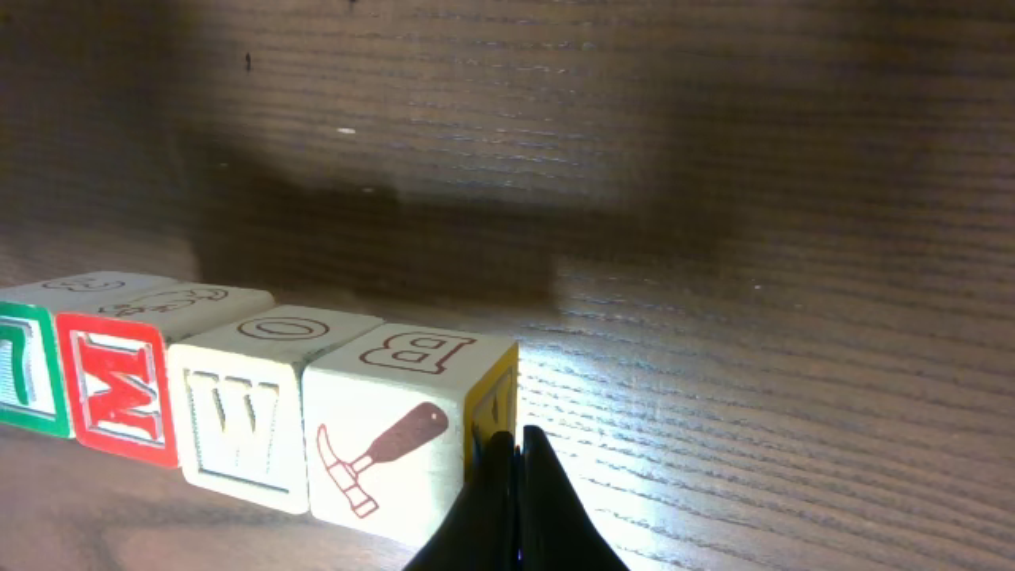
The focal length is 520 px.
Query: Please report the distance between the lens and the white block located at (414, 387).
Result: 8.3 centimeters
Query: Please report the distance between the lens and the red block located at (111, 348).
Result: 10.3 centimeters
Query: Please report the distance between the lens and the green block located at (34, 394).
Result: 11.5 centimeters
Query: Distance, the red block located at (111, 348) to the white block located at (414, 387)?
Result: 6.8 centimeters
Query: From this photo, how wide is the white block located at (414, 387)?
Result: 3.1 centimeters
